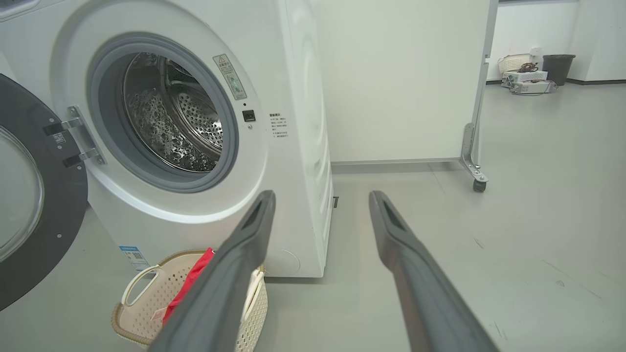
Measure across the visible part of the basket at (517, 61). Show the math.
True size ≈ 30.6 cm
Endpoints: (499, 66), (531, 58)
Apparent size = √((531 − 499)² + (66 − 58)²) = 33 px
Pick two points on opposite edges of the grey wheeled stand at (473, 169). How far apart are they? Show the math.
True size ≈ 25.3 cm
Endpoints: (464, 130), (479, 191)
Apparent size = √((479 − 464)² + (191 − 130)²) = 63 px
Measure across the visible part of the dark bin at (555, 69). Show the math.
True size ≈ 21.6 cm
Endpoints: (542, 69), (568, 70)
Apparent size = √((568 − 542)² + (70 − 69)²) = 26 px
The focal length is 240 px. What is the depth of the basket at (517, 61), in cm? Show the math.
Depth = focal length × true size ÷ apparent size = 240 × 30.6 ÷ 33 = 222.5 cm
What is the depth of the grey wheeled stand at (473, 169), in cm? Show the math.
Depth = focal length × true size ÷ apparent size = 240 × 25.3 ÷ 63 = 96.4 cm
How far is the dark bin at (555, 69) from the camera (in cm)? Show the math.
Depth = focal length × true size ÷ apparent size = 240 × 21.6 ÷ 26 = 199.4 cm
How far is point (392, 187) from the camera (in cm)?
102.3
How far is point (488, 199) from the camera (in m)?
0.867
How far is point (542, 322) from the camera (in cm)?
47.8
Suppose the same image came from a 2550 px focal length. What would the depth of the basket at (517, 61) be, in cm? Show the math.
Depth = focal length × true size ÷ apparent size = 2550 × 30.6 ÷ 33 = 2364.5 cm
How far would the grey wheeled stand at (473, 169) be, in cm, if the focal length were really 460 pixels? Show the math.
Depth = focal length × true size ÷ apparent size = 460 × 25.3 ÷ 63 = 184.7 cm
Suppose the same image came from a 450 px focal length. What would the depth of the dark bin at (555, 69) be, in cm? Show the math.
Depth = focal length × true size ÷ apparent size = 450 × 21.6 ÷ 26 = 373.8 cm
